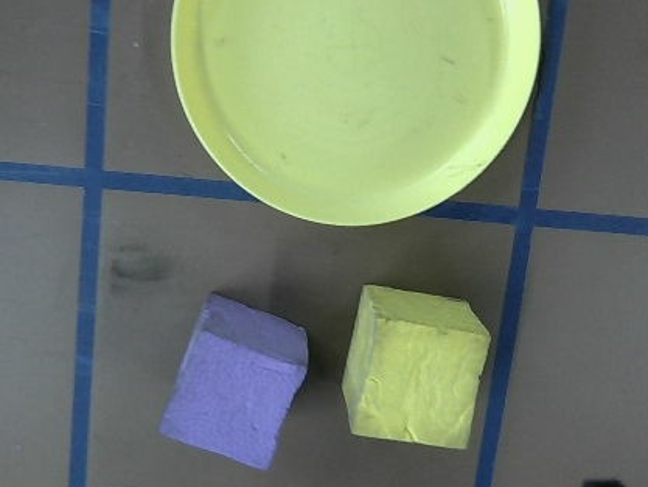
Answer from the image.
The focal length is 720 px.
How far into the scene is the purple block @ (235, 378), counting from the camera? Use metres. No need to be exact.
0.35
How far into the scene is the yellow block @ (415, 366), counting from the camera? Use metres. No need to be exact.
0.35
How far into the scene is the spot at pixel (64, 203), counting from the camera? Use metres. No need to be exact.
0.39
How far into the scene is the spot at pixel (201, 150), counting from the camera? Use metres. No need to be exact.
0.38
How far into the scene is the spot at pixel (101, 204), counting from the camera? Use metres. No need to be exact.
0.39
